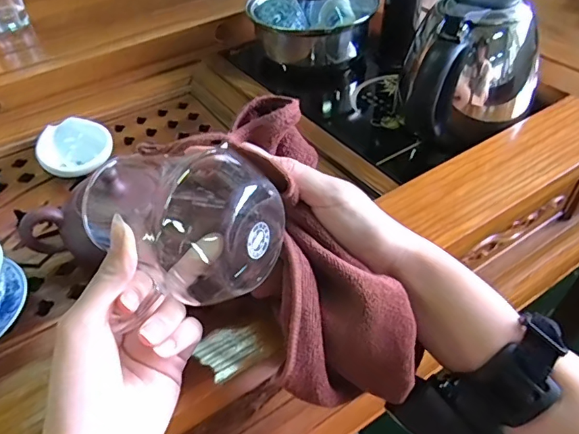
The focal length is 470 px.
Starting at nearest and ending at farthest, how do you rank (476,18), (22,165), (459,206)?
(459,206), (476,18), (22,165)

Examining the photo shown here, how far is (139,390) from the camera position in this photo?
0.241 m

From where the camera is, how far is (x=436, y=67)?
0.425 metres

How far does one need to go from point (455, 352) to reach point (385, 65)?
1.440 feet

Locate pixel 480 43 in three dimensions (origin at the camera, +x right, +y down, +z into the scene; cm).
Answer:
(18.0, -16.4, 45.4)

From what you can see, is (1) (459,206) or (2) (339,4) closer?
(1) (459,206)

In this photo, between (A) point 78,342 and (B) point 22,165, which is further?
(B) point 22,165

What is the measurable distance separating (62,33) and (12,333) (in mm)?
506

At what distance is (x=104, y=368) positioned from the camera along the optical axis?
0.219 m

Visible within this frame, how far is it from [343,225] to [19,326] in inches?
10.44

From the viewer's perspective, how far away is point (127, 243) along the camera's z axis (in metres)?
0.226

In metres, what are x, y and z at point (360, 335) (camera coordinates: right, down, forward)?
(0.037, 0.061, 0.246)

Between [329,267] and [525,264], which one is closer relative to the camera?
[329,267]

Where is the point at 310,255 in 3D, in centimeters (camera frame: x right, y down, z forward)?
(1.1, 2.2, 26.4)

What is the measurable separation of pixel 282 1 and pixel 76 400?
54.7 cm

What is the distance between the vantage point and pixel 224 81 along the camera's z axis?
60.1 centimetres

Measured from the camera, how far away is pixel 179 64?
25.07 inches

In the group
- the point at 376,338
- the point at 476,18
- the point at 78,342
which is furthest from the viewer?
the point at 476,18

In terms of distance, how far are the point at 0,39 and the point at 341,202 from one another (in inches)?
26.65

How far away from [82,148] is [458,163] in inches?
14.96

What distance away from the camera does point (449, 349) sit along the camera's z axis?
0.921 feet

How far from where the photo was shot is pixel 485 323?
0.884 feet

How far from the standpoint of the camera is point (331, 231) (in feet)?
0.891
